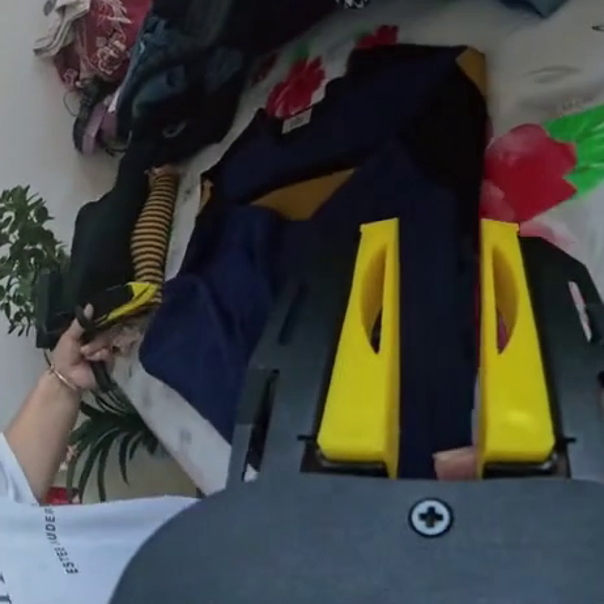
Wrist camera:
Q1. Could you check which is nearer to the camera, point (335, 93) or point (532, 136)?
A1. Point (532, 136).

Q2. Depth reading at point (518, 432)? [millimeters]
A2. 58 millimeters.

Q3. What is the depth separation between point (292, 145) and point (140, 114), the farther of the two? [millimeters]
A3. 236 millimeters.

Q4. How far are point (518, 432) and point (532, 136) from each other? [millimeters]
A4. 225 millimeters.

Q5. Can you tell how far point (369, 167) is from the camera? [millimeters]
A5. 307 millimeters.

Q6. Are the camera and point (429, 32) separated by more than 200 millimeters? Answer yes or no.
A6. Yes.

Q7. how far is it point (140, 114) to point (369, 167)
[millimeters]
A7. 586 millimeters.

